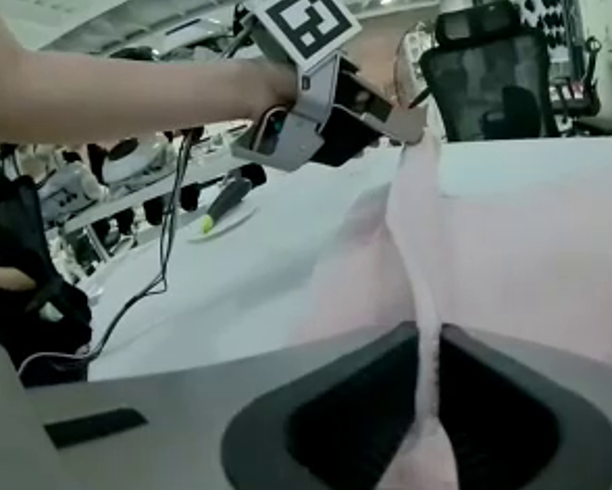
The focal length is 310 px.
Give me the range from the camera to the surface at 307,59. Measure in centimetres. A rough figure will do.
22 cm

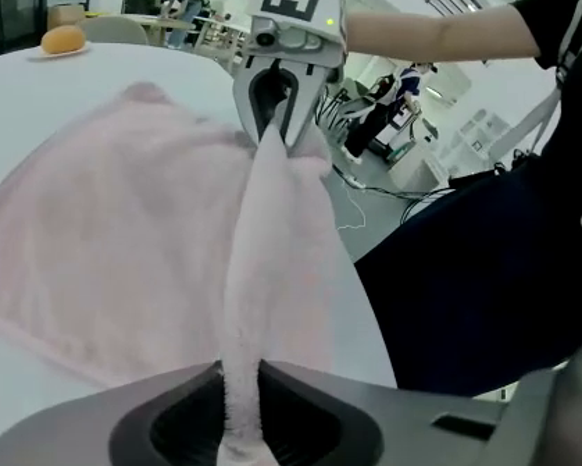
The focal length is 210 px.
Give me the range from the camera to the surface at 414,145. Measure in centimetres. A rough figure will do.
281 cm

